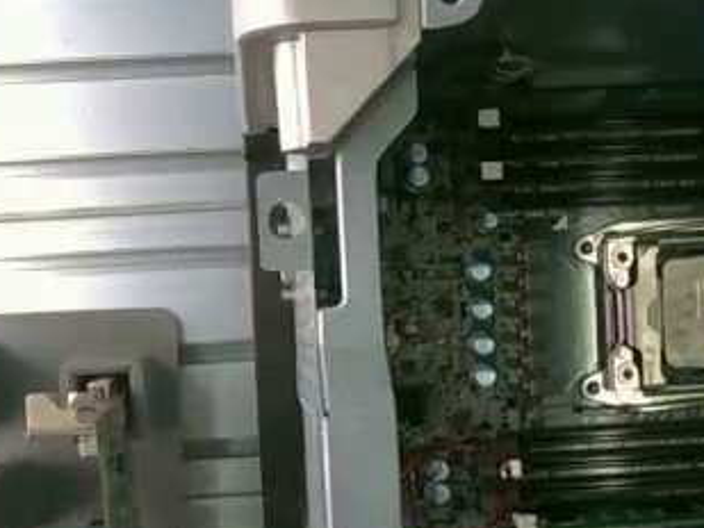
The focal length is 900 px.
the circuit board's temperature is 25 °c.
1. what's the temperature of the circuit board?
25 °c
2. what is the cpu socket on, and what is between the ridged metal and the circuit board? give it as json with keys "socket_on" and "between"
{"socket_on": "circuit board", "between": "grey metal bracket"}
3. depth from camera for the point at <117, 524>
0.288 meters
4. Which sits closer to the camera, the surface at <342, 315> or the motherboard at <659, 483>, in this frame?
The surface at <342, 315>
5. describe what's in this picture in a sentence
it's a close view from above of the inside of what looks like a computer or server, with a circuit board on the right and ridged silver metal on the left.
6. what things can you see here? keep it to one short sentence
a green circuit board with a cpu socket, memory slots and capacitors, a grey metal bracket, and a ridged silver metal surface.
